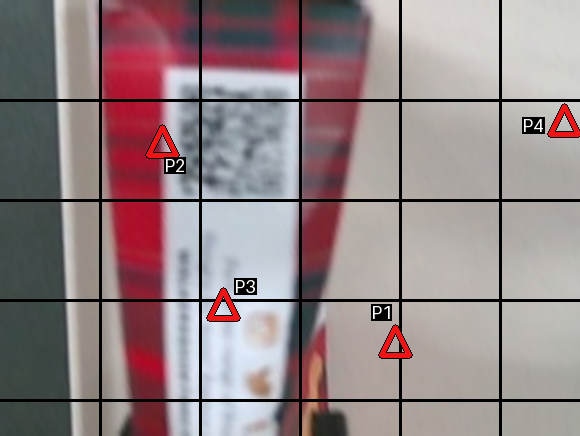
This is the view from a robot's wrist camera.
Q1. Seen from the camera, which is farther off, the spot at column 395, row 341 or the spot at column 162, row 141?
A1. Out of the spot at column 395, row 341 and the spot at column 162, row 141, the one further from the camera is the spot at column 395, row 341.

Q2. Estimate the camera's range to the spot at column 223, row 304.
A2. Along the camera's viewing axis, the spot at column 223, row 304 is 4.6 inches out.

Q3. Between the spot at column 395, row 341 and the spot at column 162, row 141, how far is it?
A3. The actual distance between the spot at column 162, row 141 and the spot at column 395, row 341 is close to 5.5 inches.

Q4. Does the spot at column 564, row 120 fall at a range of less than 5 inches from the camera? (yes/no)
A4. No

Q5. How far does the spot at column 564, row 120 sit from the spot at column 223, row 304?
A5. Taking depth into account, the spot at column 223, row 304 and the spot at column 564, row 120 are 5.5 inches apart.

